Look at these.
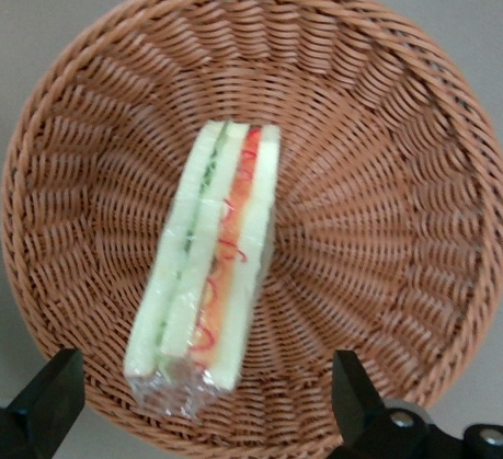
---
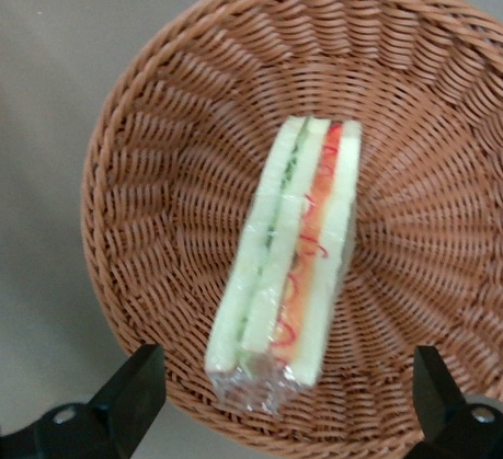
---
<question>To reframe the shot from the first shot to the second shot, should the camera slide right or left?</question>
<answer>Left</answer>
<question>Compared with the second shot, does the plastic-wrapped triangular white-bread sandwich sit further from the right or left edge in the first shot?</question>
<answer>Right</answer>
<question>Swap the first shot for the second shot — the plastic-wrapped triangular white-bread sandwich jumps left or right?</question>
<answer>Right</answer>
